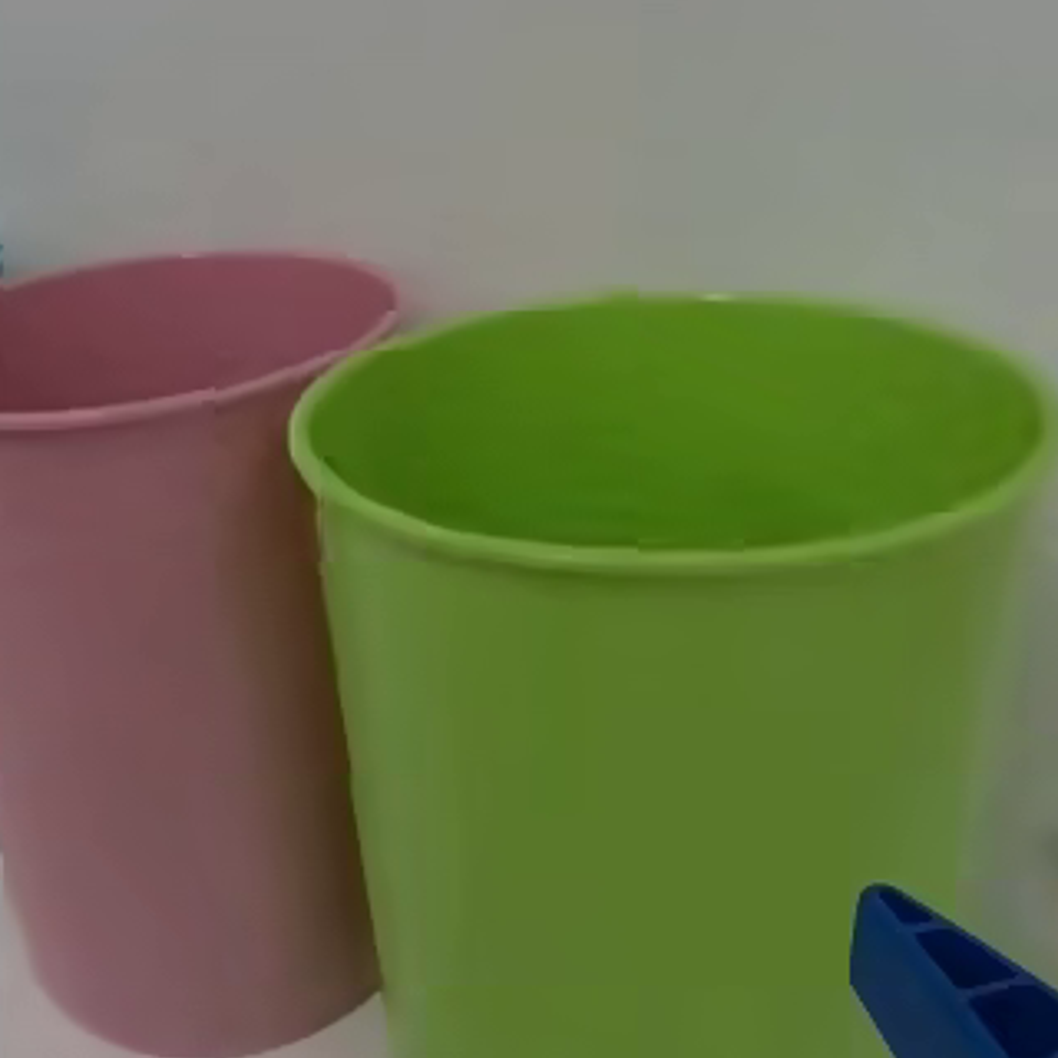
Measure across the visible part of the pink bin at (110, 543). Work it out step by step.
Physical size ≈ 26.1 cm
Edges: (120, 262), (120, 1039)
Size in the image = 1039 − 262 = 777 px
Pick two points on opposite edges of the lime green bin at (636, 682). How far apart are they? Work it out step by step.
Physical size ≈ 13.6 cm
Edges: (352, 751), (964, 855)
Size in the image = √((964 − 352)² + (855 − 751)²) = 621 px
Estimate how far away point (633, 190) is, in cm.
37.8
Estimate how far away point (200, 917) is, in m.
0.389
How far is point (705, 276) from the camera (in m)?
0.377
